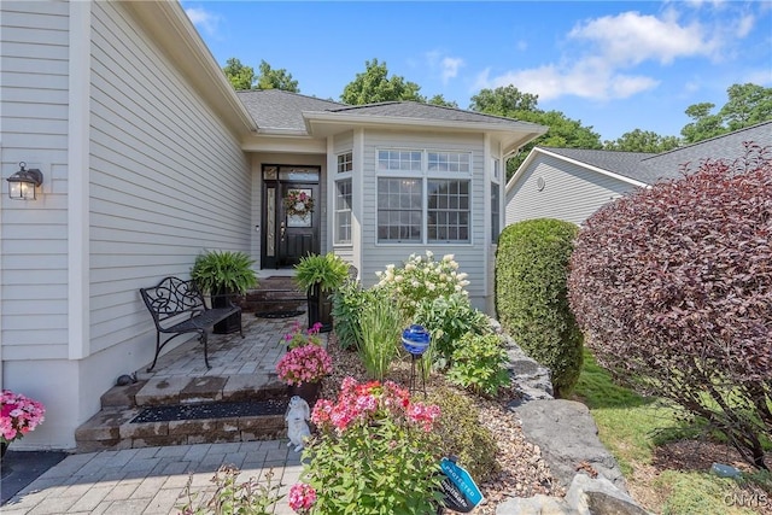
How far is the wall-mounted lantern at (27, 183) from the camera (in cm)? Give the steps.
Endpoints: (23, 161), (23, 199)
Physical span: about 27.9 cm
Span in pixels = 199 - 161 = 38 px
Focal length: about 350 px
Distance = focal length * physical span / span in pixels = 350 * 27.9 / 38 = 257.0 cm
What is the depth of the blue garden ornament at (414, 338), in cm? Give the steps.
Endpoints: (416, 324), (416, 357)
Physical span: about 25.5 cm
Span in pixels = 357 - 324 = 33 px
Distance = focal length * physical span / span in pixels = 350 * 25.5 / 33 = 270.5 cm
